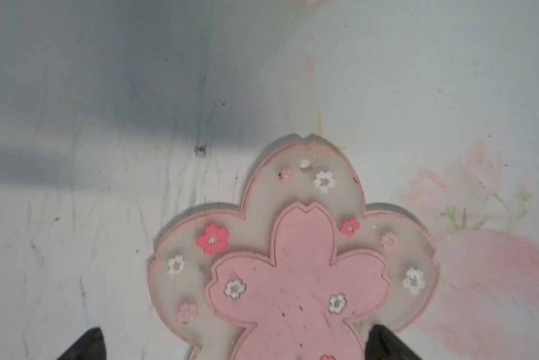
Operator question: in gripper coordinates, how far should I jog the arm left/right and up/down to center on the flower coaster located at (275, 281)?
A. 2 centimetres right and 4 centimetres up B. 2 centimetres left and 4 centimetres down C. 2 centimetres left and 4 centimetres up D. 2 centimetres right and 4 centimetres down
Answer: D. 2 centimetres right and 4 centimetres down
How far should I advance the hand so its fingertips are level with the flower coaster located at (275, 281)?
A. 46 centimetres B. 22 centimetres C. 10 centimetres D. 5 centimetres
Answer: D. 5 centimetres
